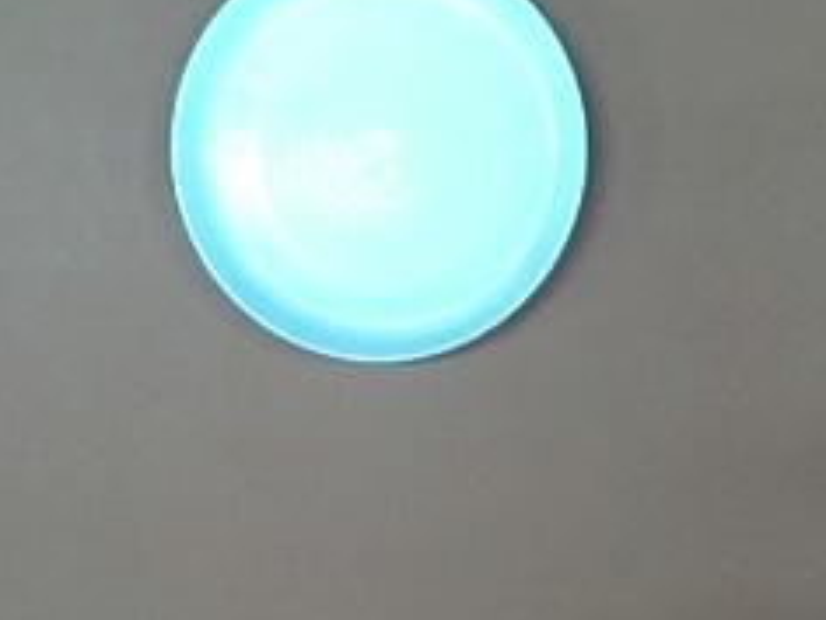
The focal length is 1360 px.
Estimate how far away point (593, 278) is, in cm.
61.9
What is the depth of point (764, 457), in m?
0.63
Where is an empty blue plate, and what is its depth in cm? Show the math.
Position in the image: (383, 148)
Edges: (169, 148), (589, 148)
Apparent size = 589 - 169 = 420 px
Actual size ≈ 18.7 cm
Depth = focal length × actual size / apparent size = 1360 × 18.7 / 420 = 60.6 cm
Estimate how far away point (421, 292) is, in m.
0.62
